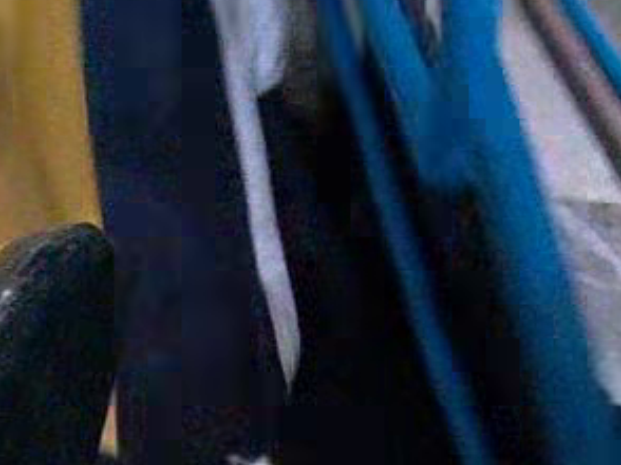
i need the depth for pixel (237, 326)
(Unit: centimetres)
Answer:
16.2 centimetres
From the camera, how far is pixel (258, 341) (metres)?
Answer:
0.161 metres
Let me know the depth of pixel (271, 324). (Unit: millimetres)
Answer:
162 millimetres
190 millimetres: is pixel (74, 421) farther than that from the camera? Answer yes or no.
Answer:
no
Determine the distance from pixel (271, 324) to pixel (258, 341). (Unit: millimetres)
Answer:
4 millimetres
